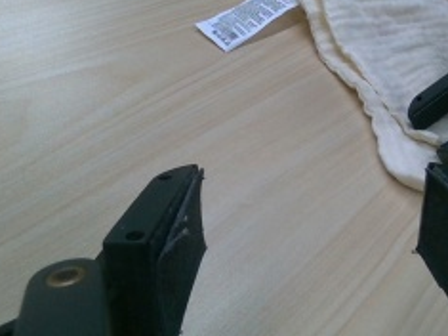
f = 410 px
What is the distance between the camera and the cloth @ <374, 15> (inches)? 11.3 in
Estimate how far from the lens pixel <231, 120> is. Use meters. 0.217 m
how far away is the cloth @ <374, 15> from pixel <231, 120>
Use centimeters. 15.1 cm
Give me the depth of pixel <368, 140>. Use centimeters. 22.4 cm
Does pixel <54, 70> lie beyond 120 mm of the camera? Yes
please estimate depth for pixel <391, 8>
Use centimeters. 29.2 cm
